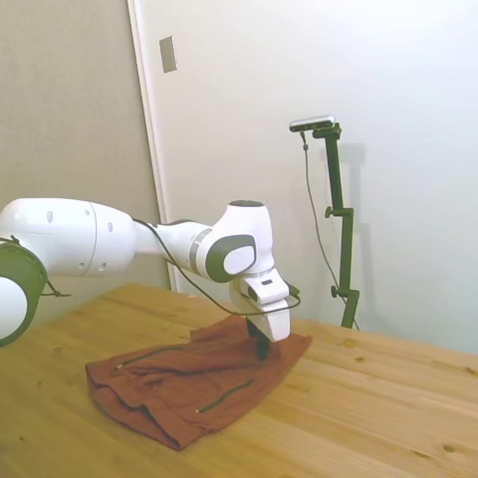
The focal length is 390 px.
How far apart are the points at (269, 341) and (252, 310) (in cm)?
8.0
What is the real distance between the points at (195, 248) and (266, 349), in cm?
29.2
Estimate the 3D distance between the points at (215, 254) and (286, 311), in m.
0.18
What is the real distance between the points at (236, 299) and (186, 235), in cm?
23.1
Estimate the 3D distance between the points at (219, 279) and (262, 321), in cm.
14.7
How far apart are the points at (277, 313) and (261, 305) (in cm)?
3.2
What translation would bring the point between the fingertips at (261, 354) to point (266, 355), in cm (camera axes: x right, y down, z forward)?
0.6, -0.5, -2.3
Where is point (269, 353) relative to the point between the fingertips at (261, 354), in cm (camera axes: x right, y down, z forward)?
1.3, -0.9, -2.3
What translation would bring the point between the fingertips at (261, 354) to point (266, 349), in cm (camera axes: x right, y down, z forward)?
0.5, -2.0, -3.2
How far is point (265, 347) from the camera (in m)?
0.81
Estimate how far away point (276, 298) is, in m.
0.71
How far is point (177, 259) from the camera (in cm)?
74.3
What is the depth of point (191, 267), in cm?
71.4
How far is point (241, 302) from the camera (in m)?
0.84
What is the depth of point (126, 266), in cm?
56.0
